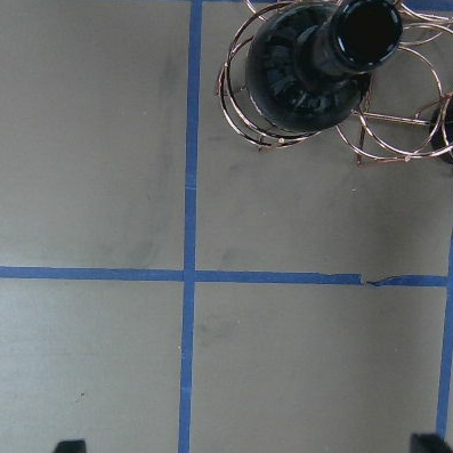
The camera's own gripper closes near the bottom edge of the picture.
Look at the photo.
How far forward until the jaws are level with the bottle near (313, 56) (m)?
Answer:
0.095
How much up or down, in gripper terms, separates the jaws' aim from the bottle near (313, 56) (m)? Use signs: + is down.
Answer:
-0.141
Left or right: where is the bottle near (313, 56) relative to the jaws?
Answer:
right
